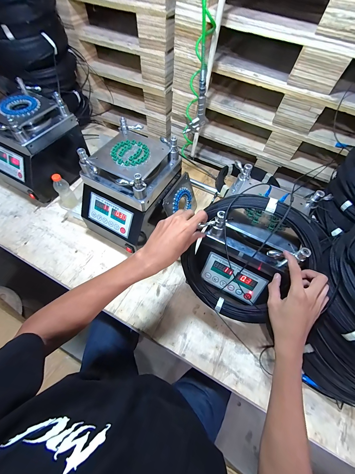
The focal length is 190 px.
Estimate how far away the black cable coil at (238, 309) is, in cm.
44.7
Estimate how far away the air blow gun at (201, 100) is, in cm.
63.2
